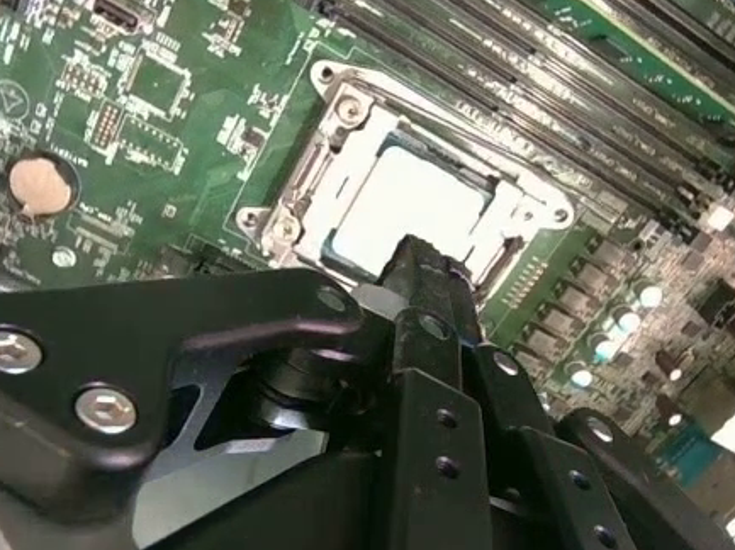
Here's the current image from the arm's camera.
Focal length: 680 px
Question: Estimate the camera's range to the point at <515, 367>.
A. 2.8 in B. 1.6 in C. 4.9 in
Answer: C

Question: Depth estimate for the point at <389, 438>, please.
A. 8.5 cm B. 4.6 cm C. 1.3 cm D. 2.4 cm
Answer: A

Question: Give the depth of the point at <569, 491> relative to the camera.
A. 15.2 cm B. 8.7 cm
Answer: B

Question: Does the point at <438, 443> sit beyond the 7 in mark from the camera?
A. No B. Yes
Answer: A

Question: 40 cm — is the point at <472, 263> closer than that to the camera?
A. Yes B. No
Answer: A

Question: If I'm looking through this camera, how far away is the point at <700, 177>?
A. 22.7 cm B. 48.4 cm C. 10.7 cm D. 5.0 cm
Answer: A

